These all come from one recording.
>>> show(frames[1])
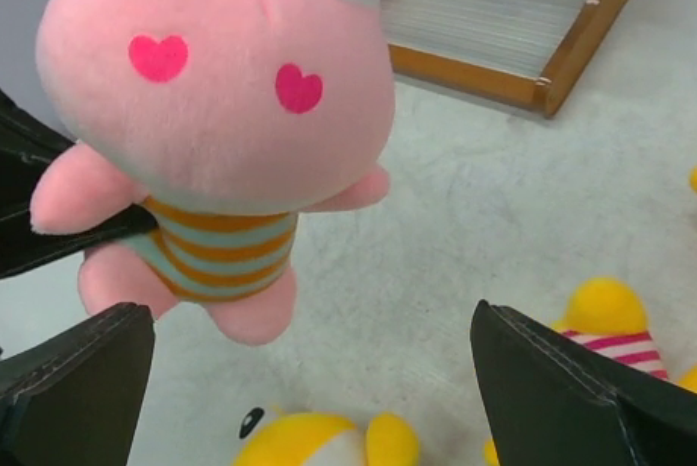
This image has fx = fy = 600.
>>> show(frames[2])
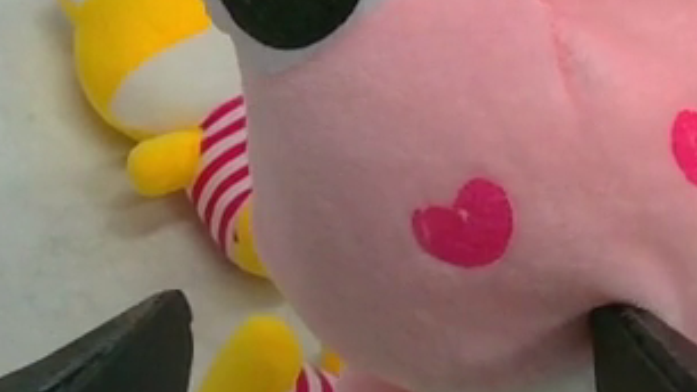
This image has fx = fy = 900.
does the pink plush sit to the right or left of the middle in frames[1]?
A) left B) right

A)

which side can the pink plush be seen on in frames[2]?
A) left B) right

B)

